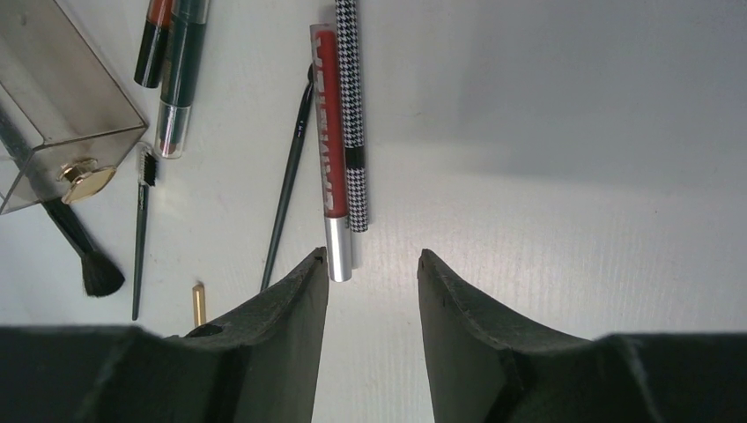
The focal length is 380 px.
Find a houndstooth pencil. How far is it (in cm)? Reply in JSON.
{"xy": [349, 87], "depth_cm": 17.7}
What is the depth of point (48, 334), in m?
0.034
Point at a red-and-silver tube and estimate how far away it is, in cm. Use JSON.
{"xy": [322, 31], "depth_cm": 17.1}
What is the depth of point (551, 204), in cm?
16.7
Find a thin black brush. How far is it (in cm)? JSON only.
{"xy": [149, 163], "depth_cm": 25.6}
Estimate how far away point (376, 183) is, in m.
0.198
